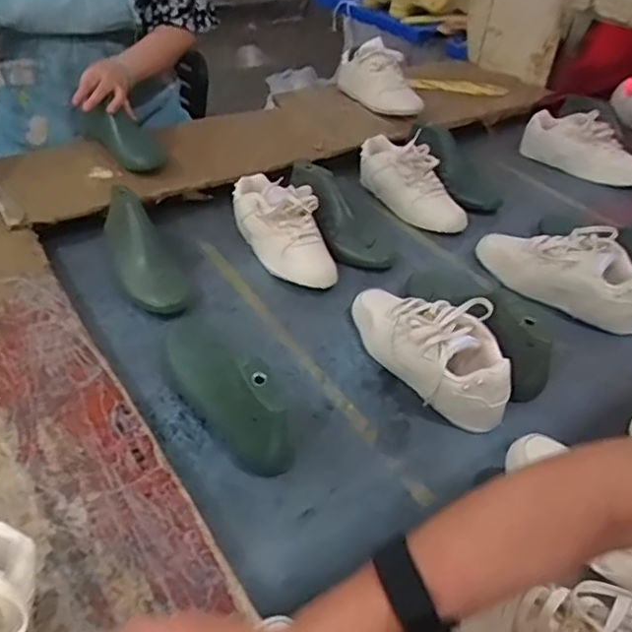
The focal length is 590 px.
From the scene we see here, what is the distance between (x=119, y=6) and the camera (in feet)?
4.022

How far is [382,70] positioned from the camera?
1398 millimetres

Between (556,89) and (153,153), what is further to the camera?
(556,89)

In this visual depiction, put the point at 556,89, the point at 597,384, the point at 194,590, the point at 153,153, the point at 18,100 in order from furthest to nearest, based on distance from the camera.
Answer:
the point at 556,89 → the point at 18,100 → the point at 153,153 → the point at 597,384 → the point at 194,590

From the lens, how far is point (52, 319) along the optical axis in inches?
29.50

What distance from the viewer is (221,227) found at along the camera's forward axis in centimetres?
101.2

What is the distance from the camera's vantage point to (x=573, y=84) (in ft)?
5.033

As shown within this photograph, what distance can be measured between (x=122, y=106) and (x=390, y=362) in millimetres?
741

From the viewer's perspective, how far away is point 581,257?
849mm

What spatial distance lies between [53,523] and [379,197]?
0.845m

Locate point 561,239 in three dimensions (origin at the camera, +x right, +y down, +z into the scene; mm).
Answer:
(363, -113, 882)

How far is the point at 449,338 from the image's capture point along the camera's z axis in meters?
0.712

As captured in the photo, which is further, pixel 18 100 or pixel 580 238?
pixel 18 100

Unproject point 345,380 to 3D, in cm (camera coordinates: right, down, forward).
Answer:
(3.7, 8.3, 75.6)

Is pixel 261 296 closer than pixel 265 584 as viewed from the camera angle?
No

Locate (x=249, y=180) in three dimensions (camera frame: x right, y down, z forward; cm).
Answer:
(-11.4, -23.3, 101.6)

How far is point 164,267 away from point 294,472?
37.9cm

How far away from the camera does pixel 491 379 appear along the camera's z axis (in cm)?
65.7

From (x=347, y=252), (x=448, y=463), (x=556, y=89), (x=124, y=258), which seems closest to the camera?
(x=448, y=463)

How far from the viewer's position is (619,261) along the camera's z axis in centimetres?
85.3

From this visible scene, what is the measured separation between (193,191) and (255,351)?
41.4cm

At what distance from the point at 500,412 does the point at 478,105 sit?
41.04 inches

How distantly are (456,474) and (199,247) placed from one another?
1.818 ft
